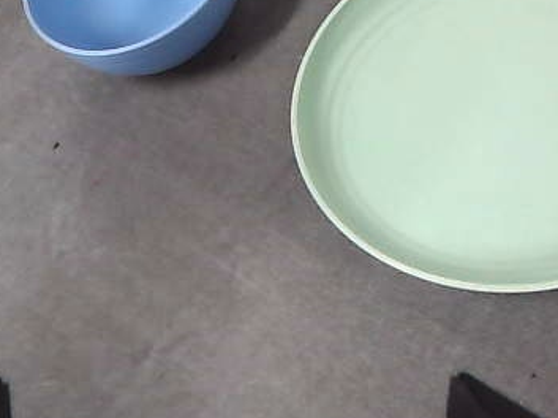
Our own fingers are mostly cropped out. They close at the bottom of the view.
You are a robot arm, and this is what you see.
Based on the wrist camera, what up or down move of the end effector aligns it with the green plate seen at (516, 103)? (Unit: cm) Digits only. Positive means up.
+0.1
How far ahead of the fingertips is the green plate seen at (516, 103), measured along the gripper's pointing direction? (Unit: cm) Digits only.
24.8
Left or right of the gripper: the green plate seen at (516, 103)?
right
